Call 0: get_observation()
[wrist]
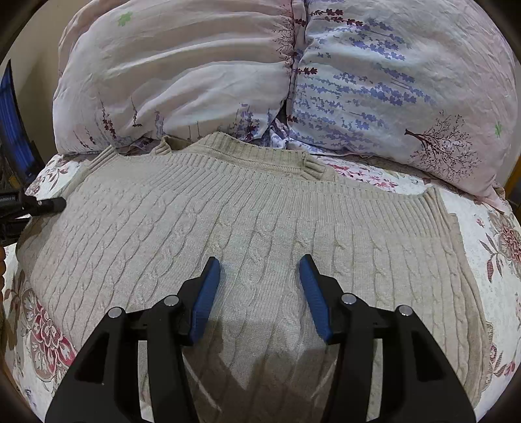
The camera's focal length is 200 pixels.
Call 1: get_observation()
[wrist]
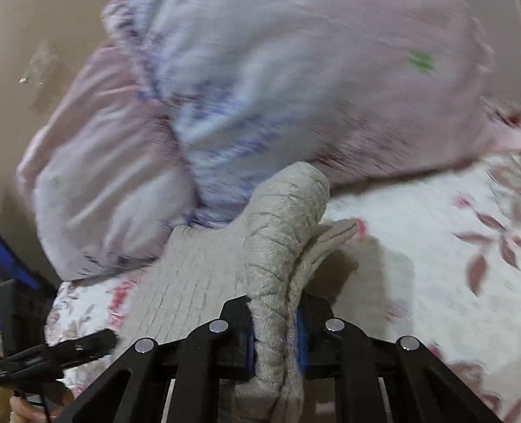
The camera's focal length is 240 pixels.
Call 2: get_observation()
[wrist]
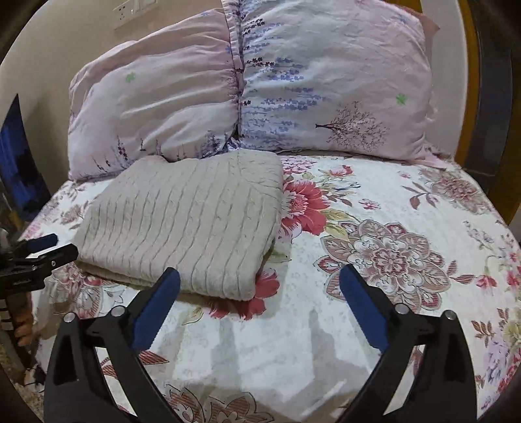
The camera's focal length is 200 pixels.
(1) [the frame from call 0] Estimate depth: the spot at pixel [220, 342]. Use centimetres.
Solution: 8.2
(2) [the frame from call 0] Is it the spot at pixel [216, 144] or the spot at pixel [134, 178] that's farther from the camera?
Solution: spot at pixel [216, 144]
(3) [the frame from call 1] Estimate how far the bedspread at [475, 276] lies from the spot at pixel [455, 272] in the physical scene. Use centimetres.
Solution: 2.0
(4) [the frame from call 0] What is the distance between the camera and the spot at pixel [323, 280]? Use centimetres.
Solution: 8.9
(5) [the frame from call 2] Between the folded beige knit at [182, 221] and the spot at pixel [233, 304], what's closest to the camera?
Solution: spot at pixel [233, 304]
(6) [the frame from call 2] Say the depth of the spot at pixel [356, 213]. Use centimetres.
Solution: 22.8
